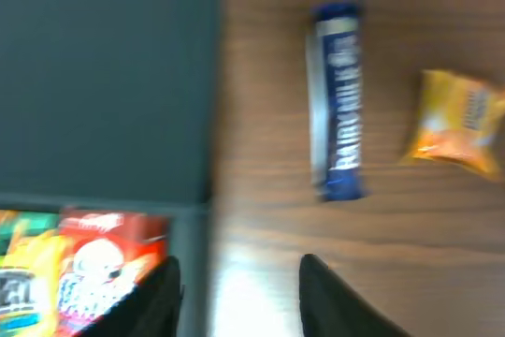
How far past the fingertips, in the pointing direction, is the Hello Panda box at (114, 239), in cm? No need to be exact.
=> approx. 10 cm
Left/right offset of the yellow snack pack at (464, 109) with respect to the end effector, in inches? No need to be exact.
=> 6 in to the right
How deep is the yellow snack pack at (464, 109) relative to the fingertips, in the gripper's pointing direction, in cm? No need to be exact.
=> approx. 14 cm
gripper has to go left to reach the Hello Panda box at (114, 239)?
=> yes
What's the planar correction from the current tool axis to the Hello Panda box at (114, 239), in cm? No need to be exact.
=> 9 cm to the left / 6 cm down
